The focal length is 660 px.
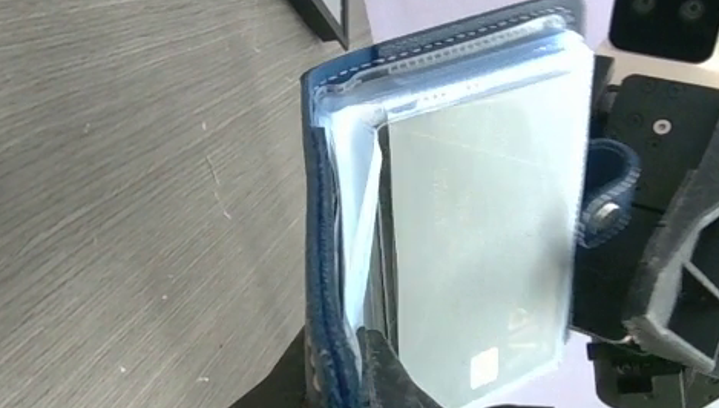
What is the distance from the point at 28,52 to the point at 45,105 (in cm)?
2.0

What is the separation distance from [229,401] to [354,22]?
421mm

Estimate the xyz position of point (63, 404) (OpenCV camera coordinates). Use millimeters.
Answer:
(-113, 76, 245)

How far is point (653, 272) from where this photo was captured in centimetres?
16.9

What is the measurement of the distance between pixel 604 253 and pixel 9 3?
23.8 cm

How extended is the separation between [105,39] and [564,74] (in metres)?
0.227

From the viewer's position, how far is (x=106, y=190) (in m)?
0.286

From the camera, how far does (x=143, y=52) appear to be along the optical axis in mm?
326

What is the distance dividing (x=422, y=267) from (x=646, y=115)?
0.138m

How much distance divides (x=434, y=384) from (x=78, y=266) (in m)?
0.166

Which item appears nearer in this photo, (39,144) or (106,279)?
(39,144)

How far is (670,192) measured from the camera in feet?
0.763

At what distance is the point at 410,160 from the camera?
0.135m

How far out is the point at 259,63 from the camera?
17.52 inches

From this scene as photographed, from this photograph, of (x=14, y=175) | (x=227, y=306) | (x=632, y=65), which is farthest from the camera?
(x=227, y=306)

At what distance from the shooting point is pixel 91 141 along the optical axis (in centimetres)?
28.2

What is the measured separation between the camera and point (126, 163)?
30.2 centimetres

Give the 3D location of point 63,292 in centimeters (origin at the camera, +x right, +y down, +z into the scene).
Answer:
(-11.6, 3.5, 25.4)

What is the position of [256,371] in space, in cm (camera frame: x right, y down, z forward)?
(-6.1, 10.0, 38.7)

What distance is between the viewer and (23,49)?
0.253 metres

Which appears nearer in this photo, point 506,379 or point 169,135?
point 506,379

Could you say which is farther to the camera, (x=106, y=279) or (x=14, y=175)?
(x=106, y=279)

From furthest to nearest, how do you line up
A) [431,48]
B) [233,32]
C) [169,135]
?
[233,32] → [169,135] → [431,48]
